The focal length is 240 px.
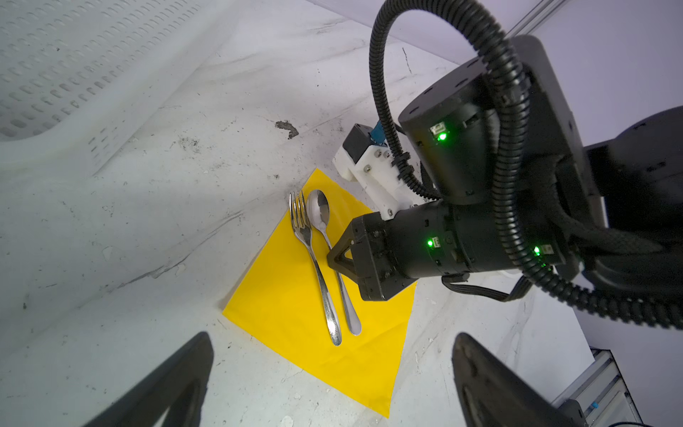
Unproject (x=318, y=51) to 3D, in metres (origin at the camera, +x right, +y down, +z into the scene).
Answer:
(-0.029, -0.255, 0.411)

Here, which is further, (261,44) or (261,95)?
(261,44)

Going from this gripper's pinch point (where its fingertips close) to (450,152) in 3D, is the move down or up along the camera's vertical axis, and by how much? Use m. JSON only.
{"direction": "up", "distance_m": 0.080}

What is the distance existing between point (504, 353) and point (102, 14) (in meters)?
0.674

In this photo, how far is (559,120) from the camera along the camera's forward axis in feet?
0.352

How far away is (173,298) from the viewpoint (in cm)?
21.3

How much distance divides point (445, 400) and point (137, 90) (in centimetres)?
42.3

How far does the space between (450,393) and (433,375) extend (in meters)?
0.032

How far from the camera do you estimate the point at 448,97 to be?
0.118 m

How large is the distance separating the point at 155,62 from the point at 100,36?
174 mm

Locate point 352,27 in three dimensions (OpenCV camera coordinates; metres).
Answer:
(0.034, -0.341, 0.481)

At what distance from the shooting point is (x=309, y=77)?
1.248 ft

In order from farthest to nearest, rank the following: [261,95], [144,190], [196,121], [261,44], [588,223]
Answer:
[261,44] → [261,95] → [196,121] → [144,190] → [588,223]

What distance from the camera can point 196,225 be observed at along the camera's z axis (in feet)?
0.786

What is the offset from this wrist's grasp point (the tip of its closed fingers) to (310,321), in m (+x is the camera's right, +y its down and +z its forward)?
(-0.026, 0.059, 0.162)

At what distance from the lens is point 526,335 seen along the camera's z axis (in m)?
0.411

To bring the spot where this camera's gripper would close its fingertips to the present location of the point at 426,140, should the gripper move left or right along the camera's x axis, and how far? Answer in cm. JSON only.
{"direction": "right", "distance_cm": 5.1}

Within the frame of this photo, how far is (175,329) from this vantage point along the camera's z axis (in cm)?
20.6

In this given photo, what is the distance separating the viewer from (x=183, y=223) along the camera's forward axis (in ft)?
0.770

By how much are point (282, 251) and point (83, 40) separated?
290 millimetres

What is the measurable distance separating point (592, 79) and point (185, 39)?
76.6cm

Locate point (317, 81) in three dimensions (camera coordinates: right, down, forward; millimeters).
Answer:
(-29, -193, 385)

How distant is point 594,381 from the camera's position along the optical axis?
0.458 m

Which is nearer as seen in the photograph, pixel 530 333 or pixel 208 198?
pixel 208 198

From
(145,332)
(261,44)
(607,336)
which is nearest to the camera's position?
(145,332)

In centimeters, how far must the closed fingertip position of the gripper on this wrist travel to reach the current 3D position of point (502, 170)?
10.9

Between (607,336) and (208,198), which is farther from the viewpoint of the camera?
(607,336)
